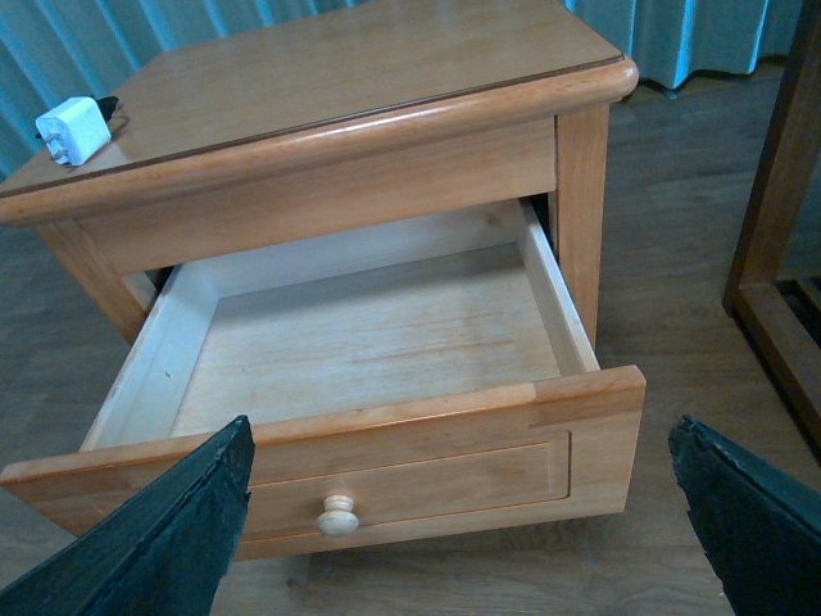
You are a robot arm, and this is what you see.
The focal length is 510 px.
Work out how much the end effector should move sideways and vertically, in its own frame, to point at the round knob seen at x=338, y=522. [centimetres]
left 5.2 centimetres, down 19.0 centimetres
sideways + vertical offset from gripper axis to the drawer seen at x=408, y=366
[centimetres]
left 1.1 centimetres, down 19.0 centimetres
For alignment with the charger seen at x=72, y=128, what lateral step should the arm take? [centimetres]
left 26.9 centimetres
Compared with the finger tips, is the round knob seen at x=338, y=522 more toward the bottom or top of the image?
bottom
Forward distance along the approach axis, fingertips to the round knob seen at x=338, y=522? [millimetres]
about 124 millimetres
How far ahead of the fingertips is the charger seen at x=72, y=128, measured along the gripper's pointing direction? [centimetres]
about 33.0 centimetres
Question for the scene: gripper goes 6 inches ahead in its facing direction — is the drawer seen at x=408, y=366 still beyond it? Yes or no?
yes
